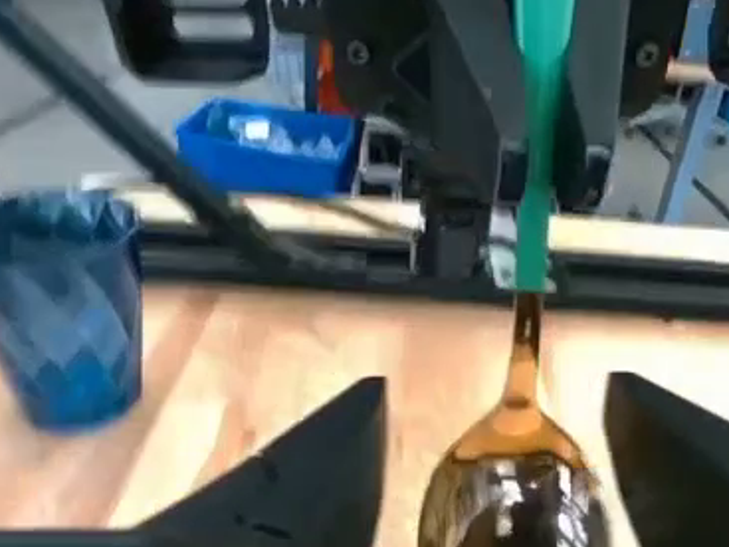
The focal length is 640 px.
**Give me the depth of point <482, 383>. In mm, please.**
roughly 414 mm

**Need to know the nearer one: point <597, 286> or the golden spoon located at <512, 512>.**
the golden spoon located at <512, 512>

**What depth would a depth sensor at the camera report for point <541, 8>? In mm, please.**
roughly 91 mm

**Does point <636, 163> or point <718, 482> sit farther from the camera?**
point <636, 163>

**I'm wondering how far point <482, 383> is from the golden spoon located at <512, 512>. In mm, please.**
roughly 336 mm

**Any idea how far point <387, 187> is from point <541, 8>? In mm, please.**
roughly 2186 mm

**how far between point <718, 482> and point <597, 286>
In mm, please.**
roughly 458 mm

**Ranking point <387, 187> and point <30, 94> by distance from the camera, which comes out farther?**
point <30, 94>

